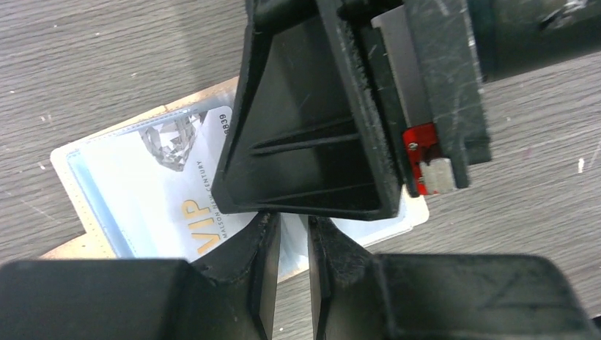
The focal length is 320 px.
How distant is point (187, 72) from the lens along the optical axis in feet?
0.492

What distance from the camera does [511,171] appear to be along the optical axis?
0.578 ft

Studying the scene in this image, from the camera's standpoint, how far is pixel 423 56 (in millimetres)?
65

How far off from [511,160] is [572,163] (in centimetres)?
3.8

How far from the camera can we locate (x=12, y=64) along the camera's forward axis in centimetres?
14.1

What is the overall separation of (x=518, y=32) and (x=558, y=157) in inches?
5.95

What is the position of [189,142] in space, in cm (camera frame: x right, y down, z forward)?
(-5.2, -1.3, 14.7)

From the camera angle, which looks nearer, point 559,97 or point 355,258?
point 355,258

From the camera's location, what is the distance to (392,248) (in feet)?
0.565

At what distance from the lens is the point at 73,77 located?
0.473ft

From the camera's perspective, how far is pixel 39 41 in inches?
5.55

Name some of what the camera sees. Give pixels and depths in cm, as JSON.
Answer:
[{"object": "metal plate", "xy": [401, 62], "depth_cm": 7.2}, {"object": "card", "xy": [155, 194], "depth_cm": 14.7}]

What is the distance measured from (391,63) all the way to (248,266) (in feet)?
0.189

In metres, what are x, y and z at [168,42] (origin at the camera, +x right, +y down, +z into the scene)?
(-0.062, -0.060, 0.148)

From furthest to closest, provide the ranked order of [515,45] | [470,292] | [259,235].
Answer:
1. [259,235]
2. [515,45]
3. [470,292]

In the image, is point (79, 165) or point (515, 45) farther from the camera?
point (79, 165)

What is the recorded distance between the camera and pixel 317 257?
8.4cm

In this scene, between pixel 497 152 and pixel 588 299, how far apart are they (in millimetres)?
113
